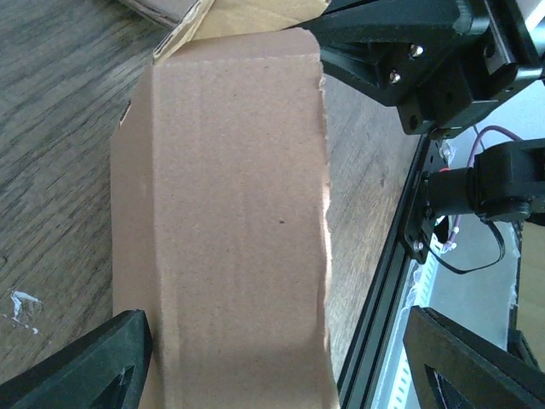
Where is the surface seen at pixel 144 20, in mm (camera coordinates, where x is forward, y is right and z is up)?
(219, -87, 124)

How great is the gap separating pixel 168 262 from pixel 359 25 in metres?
0.130

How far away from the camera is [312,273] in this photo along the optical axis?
3.71 inches

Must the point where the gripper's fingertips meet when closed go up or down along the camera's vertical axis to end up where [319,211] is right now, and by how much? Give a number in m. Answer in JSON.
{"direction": "up", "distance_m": 0.033}

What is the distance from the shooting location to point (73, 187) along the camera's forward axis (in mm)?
181

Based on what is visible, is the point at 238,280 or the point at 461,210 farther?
the point at 461,210

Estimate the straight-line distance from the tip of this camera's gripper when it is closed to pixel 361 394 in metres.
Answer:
0.302

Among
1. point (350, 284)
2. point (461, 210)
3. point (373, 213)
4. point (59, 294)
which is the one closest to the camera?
point (59, 294)

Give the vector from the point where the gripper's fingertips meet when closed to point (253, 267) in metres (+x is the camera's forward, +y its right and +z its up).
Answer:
(-0.002, -0.007, 0.018)

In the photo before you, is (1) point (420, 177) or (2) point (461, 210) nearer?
(2) point (461, 210)

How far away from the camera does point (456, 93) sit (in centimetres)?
16.4

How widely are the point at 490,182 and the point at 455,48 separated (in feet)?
0.945

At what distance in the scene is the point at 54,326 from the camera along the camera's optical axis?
16.9cm

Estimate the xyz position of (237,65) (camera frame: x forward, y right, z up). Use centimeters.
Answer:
(9.7, -1.1, 4.2)

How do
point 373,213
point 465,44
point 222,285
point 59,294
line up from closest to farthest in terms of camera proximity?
1. point 222,285
2. point 465,44
3. point 59,294
4. point 373,213

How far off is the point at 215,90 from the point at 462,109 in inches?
5.12

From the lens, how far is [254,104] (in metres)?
0.097

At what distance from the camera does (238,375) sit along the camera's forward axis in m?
0.091

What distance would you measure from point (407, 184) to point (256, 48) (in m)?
0.403

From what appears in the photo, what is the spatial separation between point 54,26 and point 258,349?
20.3 cm

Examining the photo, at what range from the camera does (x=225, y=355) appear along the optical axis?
0.091 metres

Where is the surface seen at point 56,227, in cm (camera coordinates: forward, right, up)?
(17.4, -11.6, -1.1)

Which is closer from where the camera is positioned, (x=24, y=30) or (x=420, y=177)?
(x=24, y=30)

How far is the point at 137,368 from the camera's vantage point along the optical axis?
7.7 centimetres

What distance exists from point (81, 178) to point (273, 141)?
140mm

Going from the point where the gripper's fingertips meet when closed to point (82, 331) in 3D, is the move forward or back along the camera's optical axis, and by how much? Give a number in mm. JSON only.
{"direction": "forward", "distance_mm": 82}

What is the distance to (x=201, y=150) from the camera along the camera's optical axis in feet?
0.311
